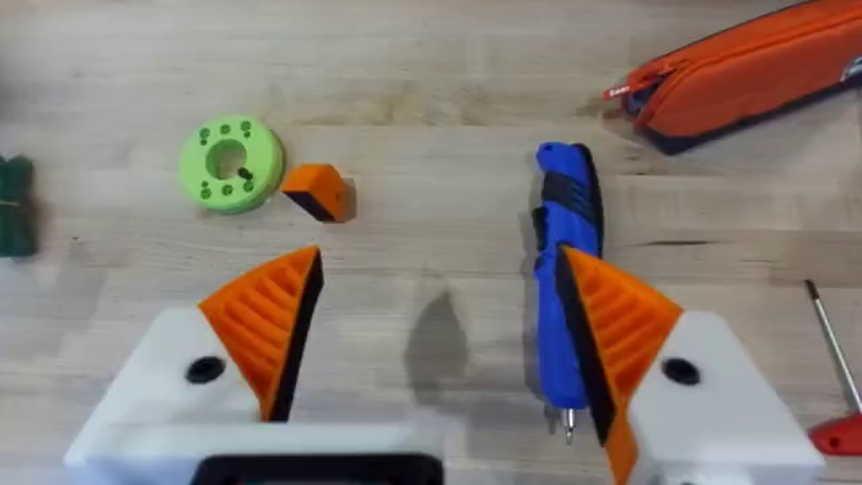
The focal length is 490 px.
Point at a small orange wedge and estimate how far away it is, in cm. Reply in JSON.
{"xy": [317, 191], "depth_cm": 36.2}
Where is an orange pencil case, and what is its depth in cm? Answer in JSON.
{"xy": [754, 74], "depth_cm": 34.7}
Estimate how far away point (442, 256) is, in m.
0.417
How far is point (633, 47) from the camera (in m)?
0.444
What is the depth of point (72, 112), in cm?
47.7
